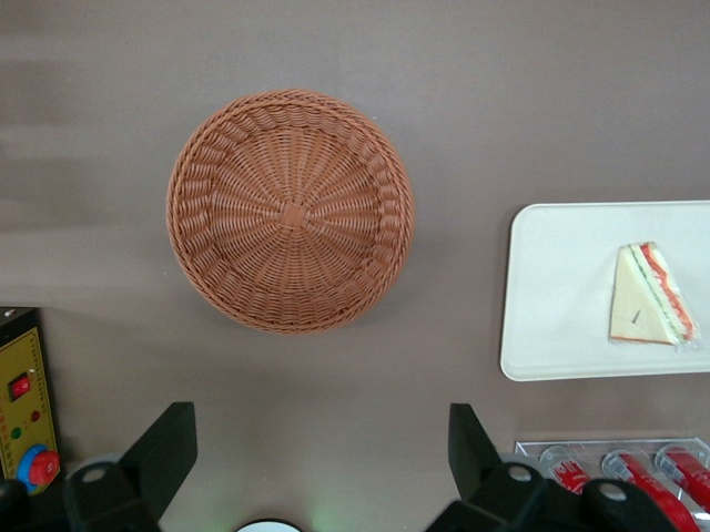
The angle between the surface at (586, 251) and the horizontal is 1°.
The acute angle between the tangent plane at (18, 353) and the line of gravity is 1°.
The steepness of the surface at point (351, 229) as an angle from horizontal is 2°.
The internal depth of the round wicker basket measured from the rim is 4.6 cm.
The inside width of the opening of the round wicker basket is 27.3 cm.
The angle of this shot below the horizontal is 75°.
